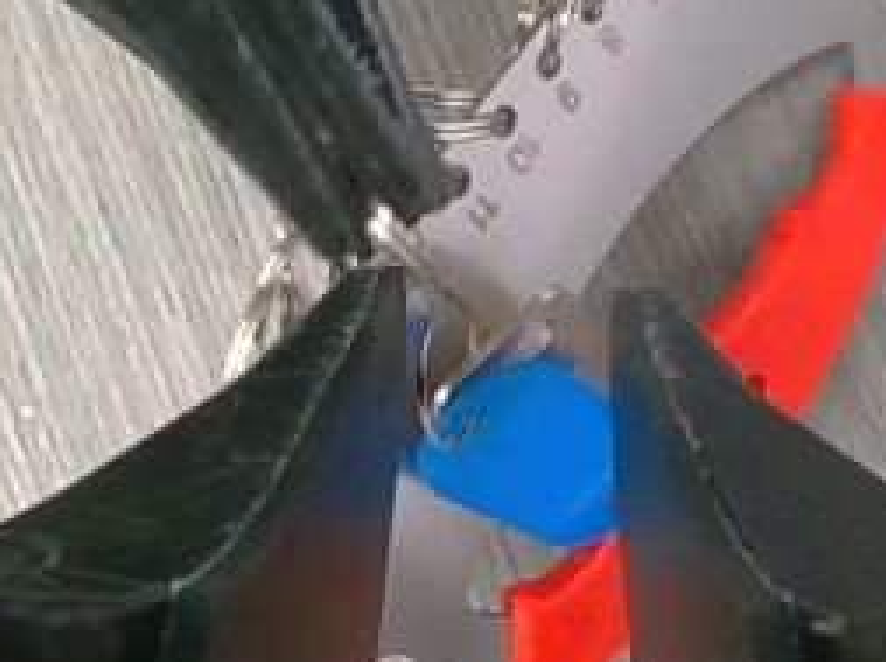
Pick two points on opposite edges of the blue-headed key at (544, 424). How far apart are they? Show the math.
Real span ≈ 2.2 cm
Opposite edges: (497, 522), (573, 368)
Span in pixels = √((573 − 497)² + (522 − 368)²) = 172 px
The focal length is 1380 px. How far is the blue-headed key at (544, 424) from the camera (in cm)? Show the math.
Depth = focal length × real span ÷ span in pixels = 1380 × 2.2 ÷ 172 = 17.7 cm
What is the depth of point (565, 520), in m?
0.180
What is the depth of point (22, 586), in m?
0.071
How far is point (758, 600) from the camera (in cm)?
6.6
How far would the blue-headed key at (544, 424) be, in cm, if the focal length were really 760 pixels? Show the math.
Depth = focal length × real span ÷ span in pixels = 760 × 2.2 ÷ 172 = 9.7 cm
